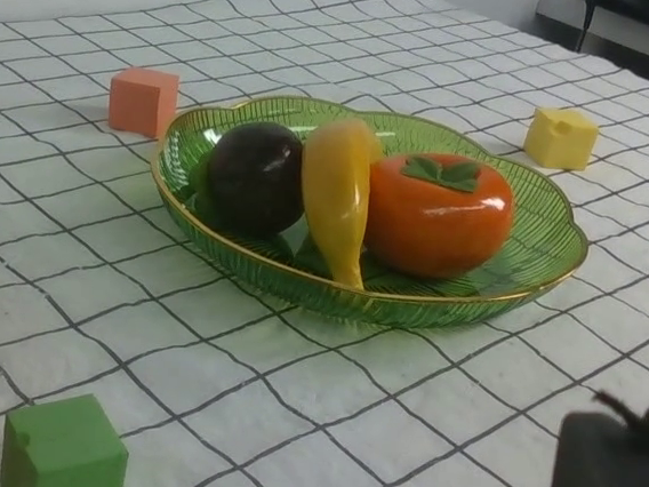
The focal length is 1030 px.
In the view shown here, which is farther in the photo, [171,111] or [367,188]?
[171,111]

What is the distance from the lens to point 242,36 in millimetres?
972

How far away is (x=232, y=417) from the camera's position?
1.488 ft

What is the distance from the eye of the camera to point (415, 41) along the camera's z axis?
42.26 inches

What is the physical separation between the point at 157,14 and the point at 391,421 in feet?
2.01

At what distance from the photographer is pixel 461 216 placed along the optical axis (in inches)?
21.69

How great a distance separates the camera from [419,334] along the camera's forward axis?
548 mm

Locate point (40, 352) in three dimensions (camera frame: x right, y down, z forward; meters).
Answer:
(-0.130, 0.050, 0.465)

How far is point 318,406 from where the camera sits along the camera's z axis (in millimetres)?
475

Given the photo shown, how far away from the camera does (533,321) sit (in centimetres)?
59.1

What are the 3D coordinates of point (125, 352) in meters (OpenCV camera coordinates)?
(-0.093, 0.051, 0.478)

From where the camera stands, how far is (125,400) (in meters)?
0.45

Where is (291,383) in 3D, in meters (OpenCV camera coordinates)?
(-0.015, 0.066, 0.485)

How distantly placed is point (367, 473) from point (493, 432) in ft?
0.25

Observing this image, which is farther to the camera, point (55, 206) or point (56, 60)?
point (56, 60)

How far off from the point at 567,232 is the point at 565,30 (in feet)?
3.28

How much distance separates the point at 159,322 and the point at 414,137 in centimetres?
25.7

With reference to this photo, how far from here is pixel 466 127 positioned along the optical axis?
0.86m

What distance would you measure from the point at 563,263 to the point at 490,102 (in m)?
0.38

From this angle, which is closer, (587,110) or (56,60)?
(56,60)

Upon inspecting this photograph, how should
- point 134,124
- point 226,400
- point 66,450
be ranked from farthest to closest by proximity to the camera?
point 134,124 → point 226,400 → point 66,450

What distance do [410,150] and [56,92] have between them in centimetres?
26.7

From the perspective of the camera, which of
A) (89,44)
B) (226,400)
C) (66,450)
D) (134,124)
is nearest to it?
(66,450)
